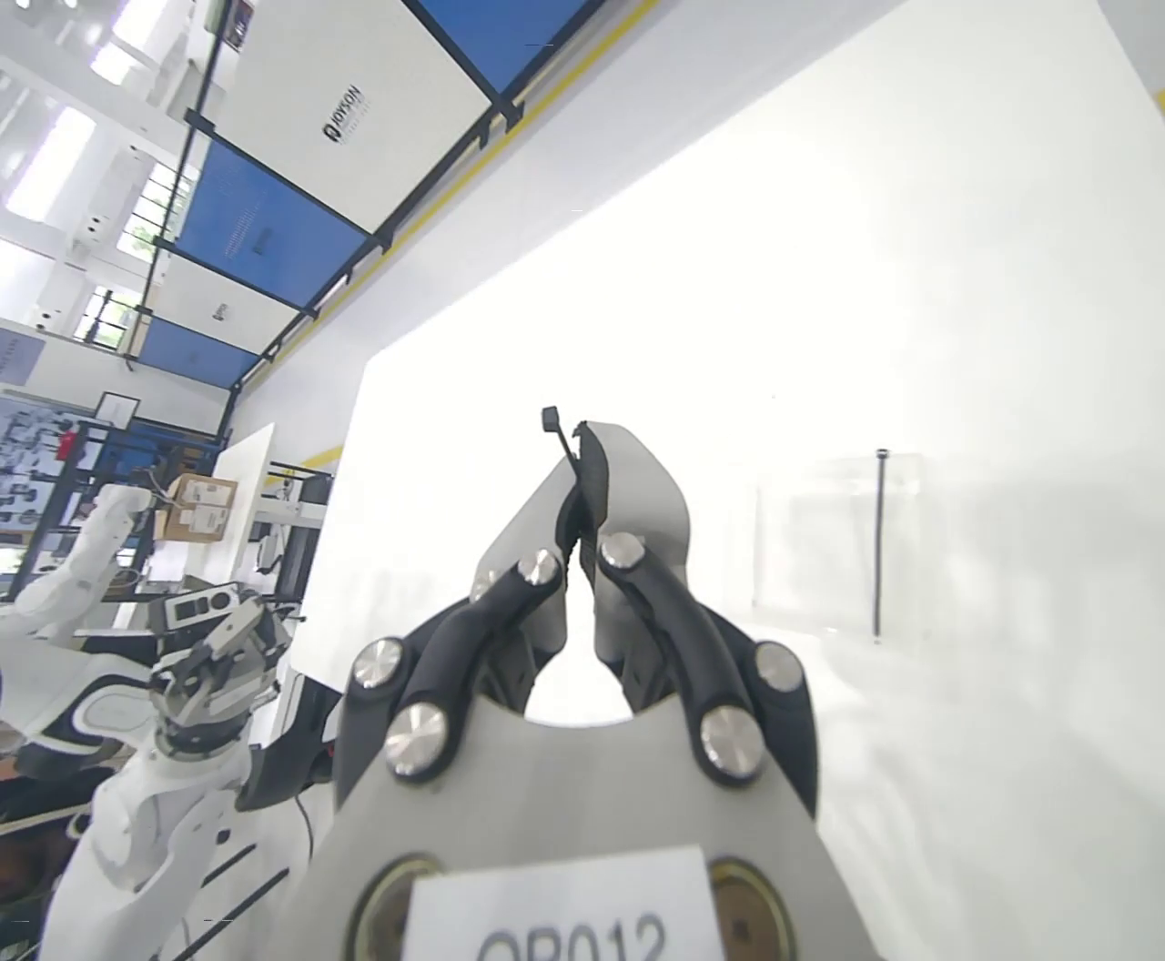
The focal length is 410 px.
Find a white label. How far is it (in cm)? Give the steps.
Position in the image: (556, 909)
Edge pixels: (410, 903), (713, 903)
Size in the image = 713 − 410 = 303 px
Real size ≈ 3.3 cm
Depth = focal length × real size ÷ size in the image = 410 × 3.3 ÷ 303 = 4.5 cm
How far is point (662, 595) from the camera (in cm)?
7.7
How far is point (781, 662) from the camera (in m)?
0.070
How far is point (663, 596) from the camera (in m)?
0.077
